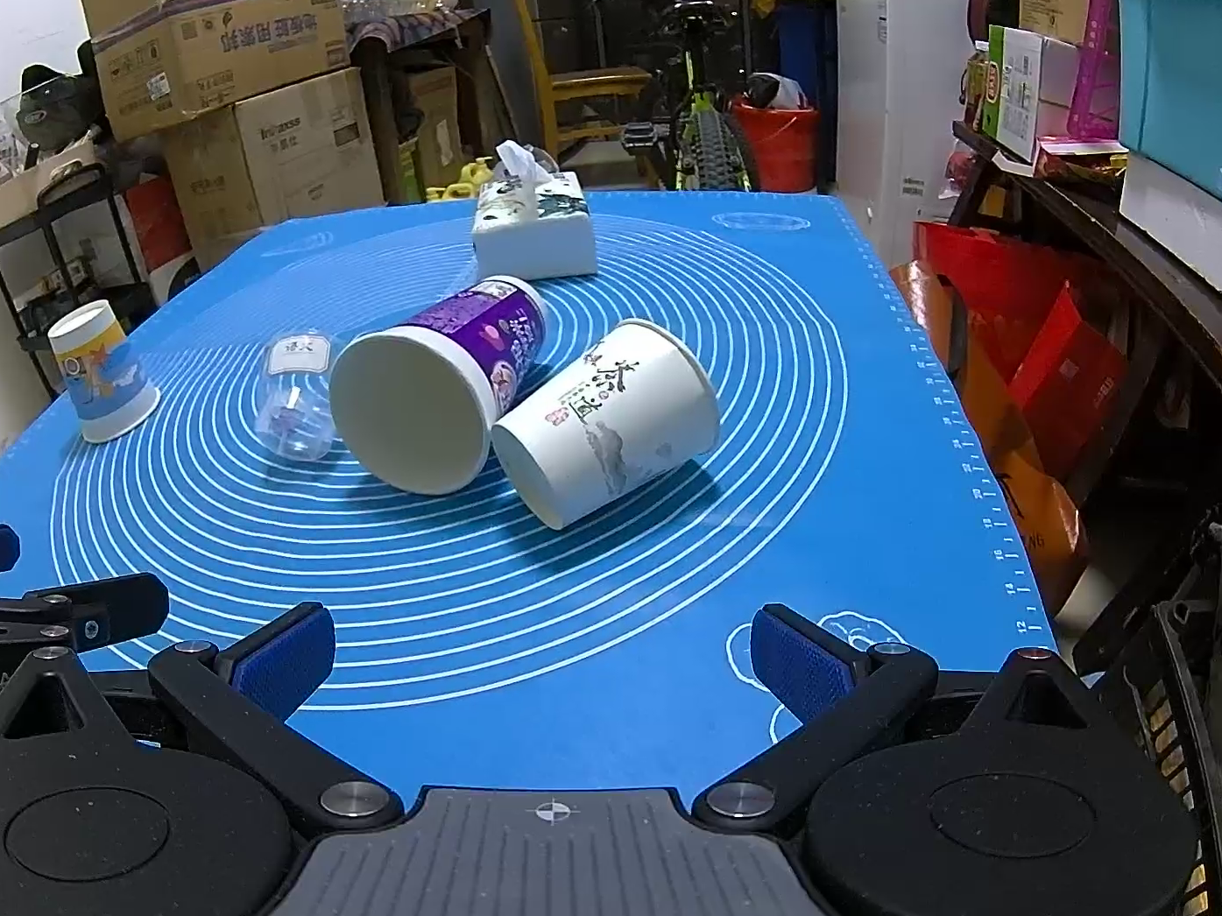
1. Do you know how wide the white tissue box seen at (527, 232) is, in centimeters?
Around 8.7 cm, I'd say.
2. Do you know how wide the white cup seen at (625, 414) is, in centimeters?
Around 5.6 cm, I'd say.
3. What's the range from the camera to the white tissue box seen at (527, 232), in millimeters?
Depth: 459 mm.
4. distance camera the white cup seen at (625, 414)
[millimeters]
The camera is 253 mm from the white cup seen at (625, 414).
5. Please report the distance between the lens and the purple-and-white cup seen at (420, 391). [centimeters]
27.4 cm, roughly.
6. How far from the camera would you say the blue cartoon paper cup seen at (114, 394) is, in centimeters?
Approximately 37.7 cm.
